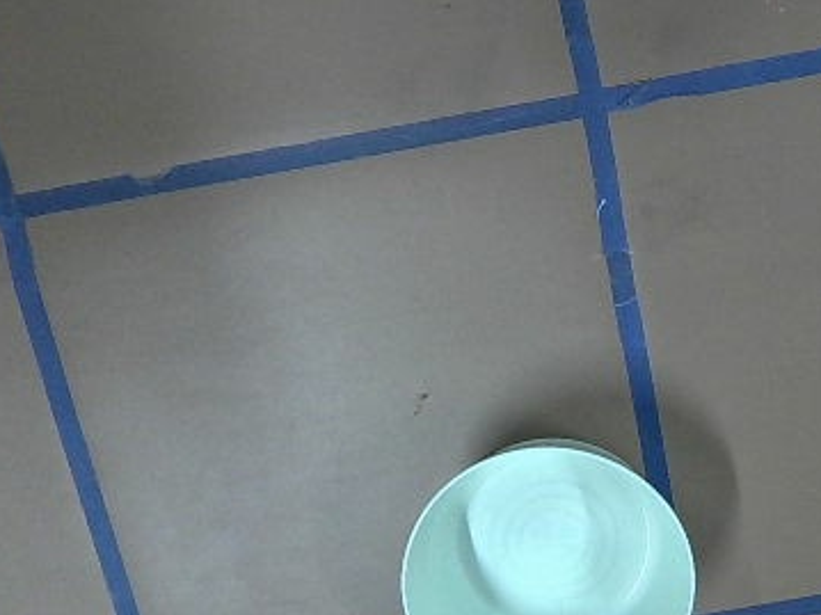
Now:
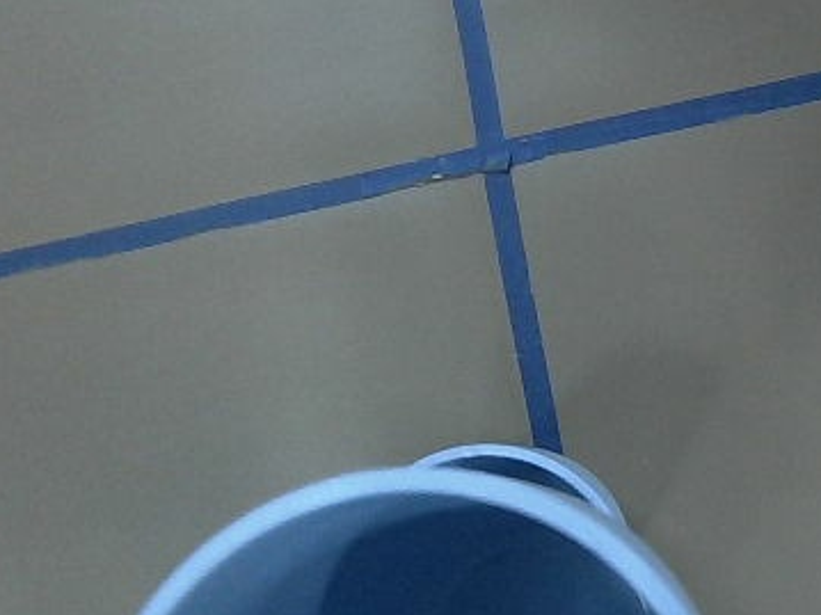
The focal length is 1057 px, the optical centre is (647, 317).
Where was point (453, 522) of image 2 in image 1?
out of view
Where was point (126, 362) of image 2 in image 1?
out of view
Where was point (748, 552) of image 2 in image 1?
out of view
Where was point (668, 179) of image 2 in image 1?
out of view
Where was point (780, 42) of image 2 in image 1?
out of view
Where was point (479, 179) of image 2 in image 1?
out of view
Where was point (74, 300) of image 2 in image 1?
out of view
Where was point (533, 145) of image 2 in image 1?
out of view
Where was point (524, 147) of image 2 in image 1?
out of view
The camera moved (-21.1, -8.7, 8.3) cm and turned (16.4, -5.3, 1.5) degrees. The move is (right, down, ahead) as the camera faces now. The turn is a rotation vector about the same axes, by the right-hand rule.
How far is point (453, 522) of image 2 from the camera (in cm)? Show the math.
Match in image 1: out of view, so can't triangulate
Depth ≈ 21.6 cm
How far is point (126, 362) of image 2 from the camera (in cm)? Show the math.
Match in image 1: out of view, so can't triangulate
Depth ≈ 38.9 cm
